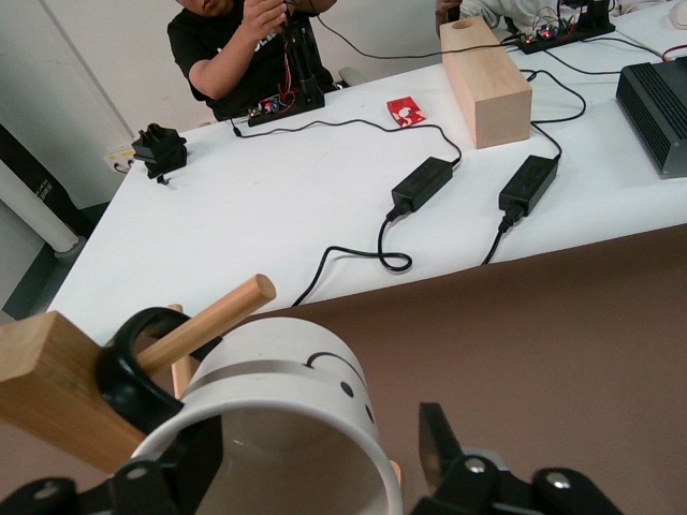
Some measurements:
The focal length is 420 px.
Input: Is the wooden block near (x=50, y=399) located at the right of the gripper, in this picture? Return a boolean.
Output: false
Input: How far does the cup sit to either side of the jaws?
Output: left by 0.012 meters
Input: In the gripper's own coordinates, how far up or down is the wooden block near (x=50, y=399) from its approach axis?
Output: up by 0.021 meters
